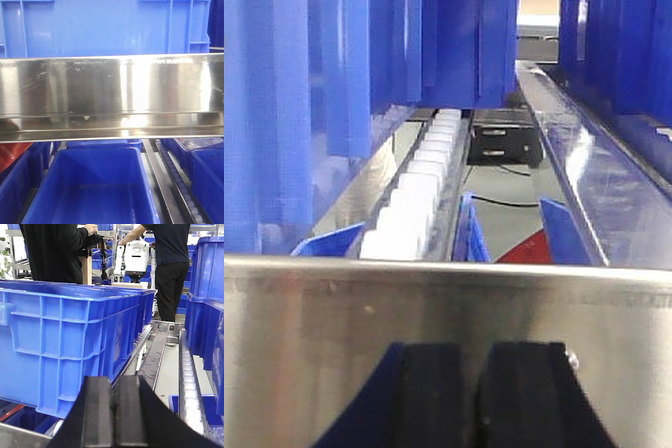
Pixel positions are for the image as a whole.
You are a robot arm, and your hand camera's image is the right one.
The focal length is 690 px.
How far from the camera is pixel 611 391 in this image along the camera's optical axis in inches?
8.21

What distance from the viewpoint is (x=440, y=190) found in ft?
1.252

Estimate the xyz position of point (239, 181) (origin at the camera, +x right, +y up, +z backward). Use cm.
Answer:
(-6.8, 1.4, -22.9)

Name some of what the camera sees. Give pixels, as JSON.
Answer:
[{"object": "steel divider", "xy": [619, 194]}]

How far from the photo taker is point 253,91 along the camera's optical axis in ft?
0.745

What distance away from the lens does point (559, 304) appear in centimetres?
19.6

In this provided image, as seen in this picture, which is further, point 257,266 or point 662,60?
point 662,60

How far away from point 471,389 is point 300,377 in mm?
118

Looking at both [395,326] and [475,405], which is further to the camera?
[395,326]

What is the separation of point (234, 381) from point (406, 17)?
14.96 inches

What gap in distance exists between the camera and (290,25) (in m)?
0.225

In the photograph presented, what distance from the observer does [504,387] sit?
9.7 cm

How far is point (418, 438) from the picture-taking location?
0.289ft

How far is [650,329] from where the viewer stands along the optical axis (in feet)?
0.661

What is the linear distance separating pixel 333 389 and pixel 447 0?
0.533m

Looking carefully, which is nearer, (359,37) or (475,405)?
(475,405)

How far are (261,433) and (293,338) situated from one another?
1.26 inches

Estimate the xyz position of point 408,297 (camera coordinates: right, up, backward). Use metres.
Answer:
(-0.012, -0.021, -0.202)
